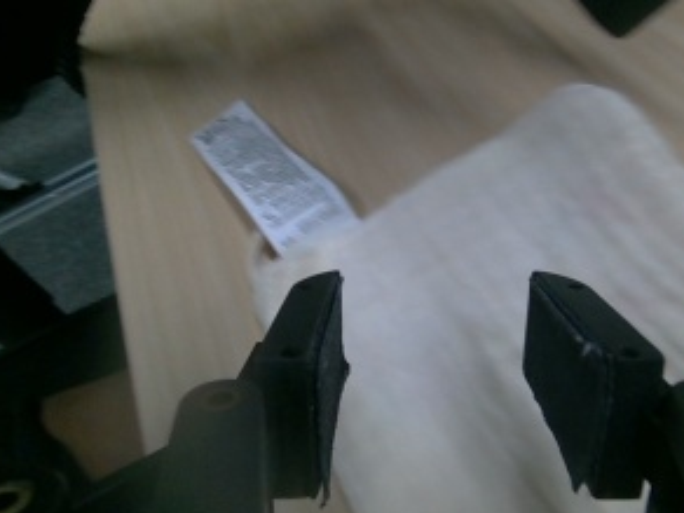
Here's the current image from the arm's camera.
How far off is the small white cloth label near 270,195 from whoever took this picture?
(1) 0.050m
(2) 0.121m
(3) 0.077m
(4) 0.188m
(4) 0.188m
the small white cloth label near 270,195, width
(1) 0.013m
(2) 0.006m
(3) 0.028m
(3) 0.028m
